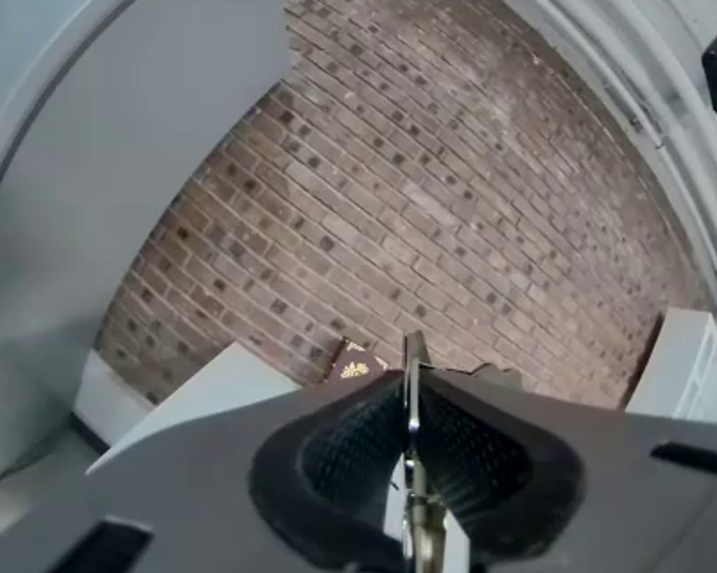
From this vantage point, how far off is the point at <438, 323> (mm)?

The camera is 869 millimetres from the point at <438, 323>.

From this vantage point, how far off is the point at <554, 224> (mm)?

The camera is 869 millimetres from the point at <554, 224>.

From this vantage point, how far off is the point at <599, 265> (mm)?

The camera is 921 millimetres from the point at <599, 265>.

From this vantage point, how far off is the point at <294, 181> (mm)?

The camera is 767 millimetres from the point at <294, 181>.

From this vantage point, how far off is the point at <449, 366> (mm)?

The camera is 894 millimetres from the point at <449, 366>.

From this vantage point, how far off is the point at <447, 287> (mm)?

The camera is 855 millimetres from the point at <447, 287>.

